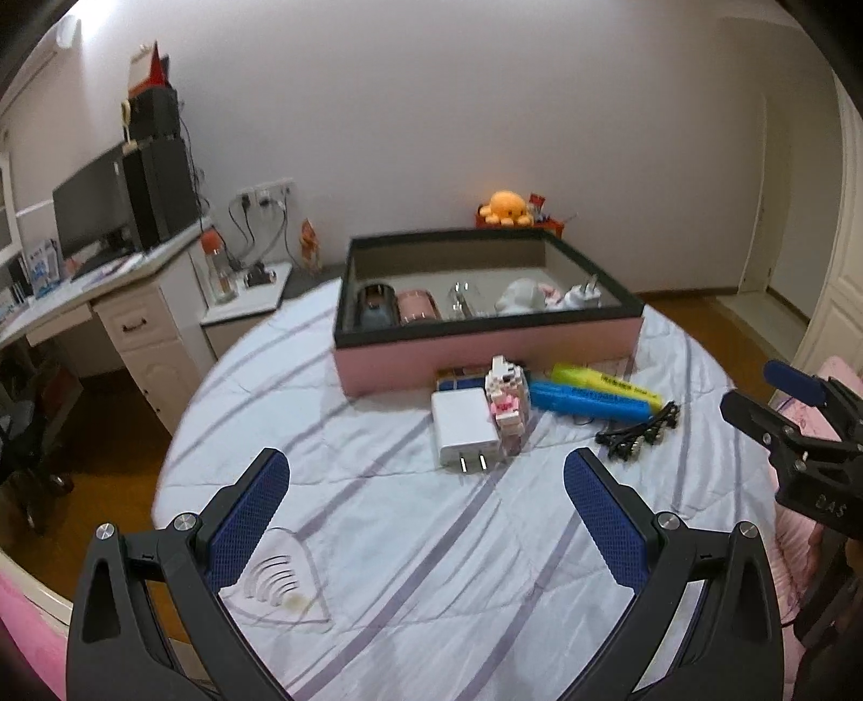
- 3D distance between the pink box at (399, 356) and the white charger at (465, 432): 7.9 centimetres.
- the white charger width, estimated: 4.0 centimetres.
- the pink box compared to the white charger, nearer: The white charger.
